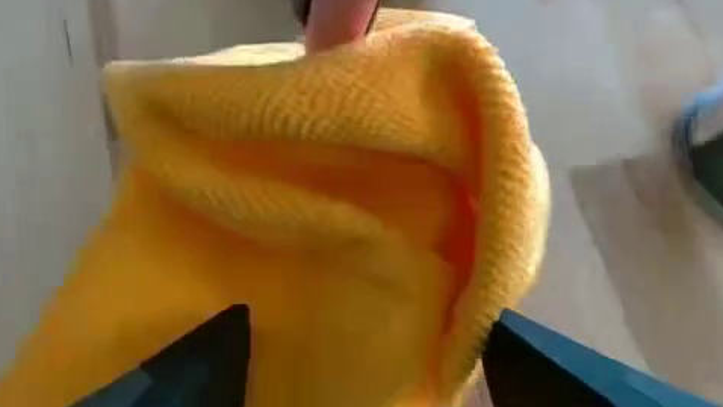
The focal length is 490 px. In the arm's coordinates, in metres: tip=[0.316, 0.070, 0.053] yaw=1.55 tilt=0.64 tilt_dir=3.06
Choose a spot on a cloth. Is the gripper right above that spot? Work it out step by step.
Cloth: at (316, 259)
Going straight down, the gripper lands at: (378, 326)
Error right in the picture ~ -0.013 m
Error up in the picture ~ 0.014 m
Picture right, in the arm's axes = (cos(yaw), sin(yaw)) = (cos(1.55), sin(1.55)) = (0.021, 1.000)
Picture up, in the arm's axes = (-sin(yaw), cos(yaw)) = (-1.000, 0.021)
Move = error right * picture right + error up * picture up = -0.013 * (0.021, 1.000) + 0.014 * (-1.000, 0.021) = (-0.014, -0.013) m
Goal = tip + move = (0.316, 0.070) + (-0.014, -0.013) = (0.302, 0.057) m
Distance to move = sqrt((-0.014)**2 + (-0.013)**2) = 0.019 m
Lined up (within 0.02 m)? 0.019 < 0.02, so yes
